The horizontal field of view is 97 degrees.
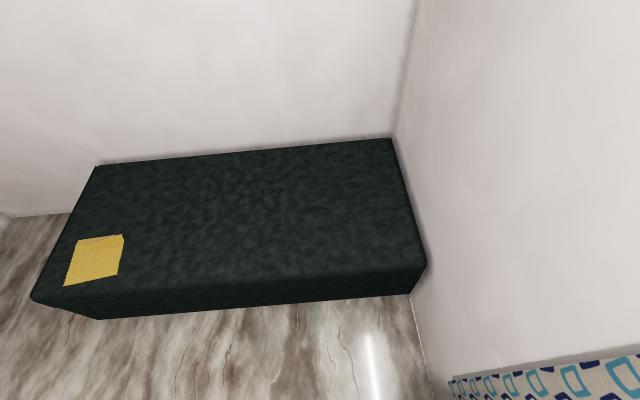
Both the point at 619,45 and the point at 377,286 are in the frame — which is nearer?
the point at 619,45

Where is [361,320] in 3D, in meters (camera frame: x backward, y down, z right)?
(-1.715, 0.724, 0.249)

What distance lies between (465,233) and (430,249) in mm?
376

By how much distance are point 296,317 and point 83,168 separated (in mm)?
1740

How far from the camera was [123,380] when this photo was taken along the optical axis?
1.623 metres

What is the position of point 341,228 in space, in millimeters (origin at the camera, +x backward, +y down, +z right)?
(-1478, 148, 111)

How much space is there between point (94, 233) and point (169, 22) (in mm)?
1168

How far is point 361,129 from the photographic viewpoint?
180.2 centimetres

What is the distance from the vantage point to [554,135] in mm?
568

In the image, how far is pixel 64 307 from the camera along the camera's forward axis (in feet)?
4.895

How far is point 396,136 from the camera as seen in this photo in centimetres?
174.8

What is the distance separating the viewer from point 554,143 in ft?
1.868

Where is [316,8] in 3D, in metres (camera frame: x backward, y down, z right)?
(-1.226, -0.823, -0.015)

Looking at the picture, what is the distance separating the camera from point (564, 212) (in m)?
0.561

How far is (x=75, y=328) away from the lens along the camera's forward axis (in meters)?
1.807

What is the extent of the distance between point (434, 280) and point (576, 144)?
3.049ft

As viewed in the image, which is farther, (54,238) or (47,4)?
(54,238)

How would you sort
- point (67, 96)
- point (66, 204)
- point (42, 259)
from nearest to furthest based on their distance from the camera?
point (67, 96) < point (42, 259) < point (66, 204)

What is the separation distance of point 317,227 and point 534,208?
39.06 inches

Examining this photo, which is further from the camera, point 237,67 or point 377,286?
point 377,286

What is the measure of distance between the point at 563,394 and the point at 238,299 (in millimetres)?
1407

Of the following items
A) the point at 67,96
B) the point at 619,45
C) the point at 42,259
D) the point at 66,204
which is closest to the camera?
the point at 619,45

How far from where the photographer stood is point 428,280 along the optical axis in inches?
55.18
